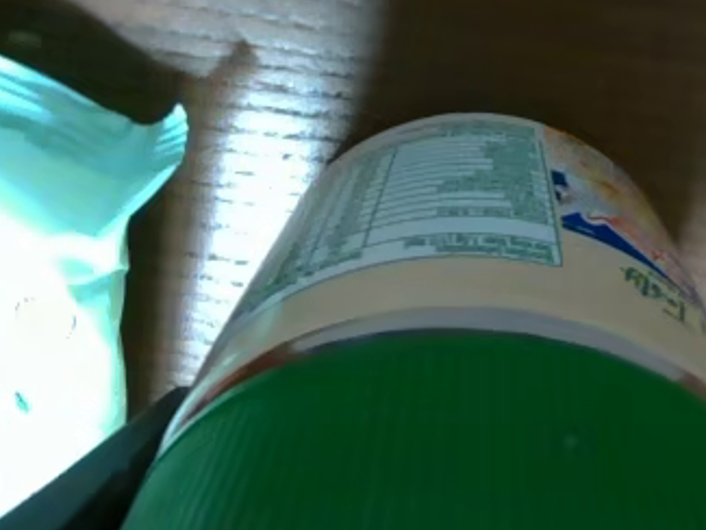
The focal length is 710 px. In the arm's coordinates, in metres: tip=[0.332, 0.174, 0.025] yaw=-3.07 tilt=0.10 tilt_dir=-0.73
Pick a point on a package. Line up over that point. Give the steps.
Package: at (16, 177)
Where the gripper would land: (465, 312)
Offset right in the picture ≈ -0.060 m
Offset up in the picture ≈ 0.032 m
Picture right, in the arm's axes = (cos(yaw), sin(yaw)) = (cos(-3.07), sin(-3.07)) = (-0.997, -0.072)
Picture up, in the arm's axes = (-sin(yaw), cos(yaw)) = (0.072, -0.997)
Move = offset right × picture right + offset up × picture up = -0.060 × (-0.997, -0.072) + 0.032 × (0.072, -0.997) = (0.062, -0.028) m
Goal = tip + move = (0.332, 0.174) + (0.062, -0.028) = (0.394, 0.146) m
Length of the move = √(0.062² + (-0.028)²) = 0.068 m
Lined up already (within 0.02 m)? 0.068 ≥ 0.02, so no
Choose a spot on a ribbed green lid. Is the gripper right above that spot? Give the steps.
Ribbed green lid: at (426, 452)
Where the gripper would land: (465, 312)
Offset right in the picture ≈ 0.001 m
Offset up in the picture ≈ 0.028 m (measured in the arm's xy plane; from this camera angle, the point appears below the landing spot)
Picture right, in the arm's axes = (cos(yaw), sin(yaw)) = (cos(-3.07), sin(-3.07)) = (-0.997, -0.072)
Picture up, in the arm's axes = (-sin(yaw), cos(yaw)) = (0.072, -0.997)
Move = offset right × picture right + offset up × picture up = 0.001 × (-0.997, -0.072) + 0.028 × (0.072, -0.997) = (0.001, -0.028) m
Goal = tip + move = (0.332, 0.174) + (0.001, -0.028) = (0.333, 0.146) m
Length of the move = √(0.001² + (-0.028)²) = 0.028 m
Lined up (within 0.02 m)? 0.028 ≥ 0.02, so no
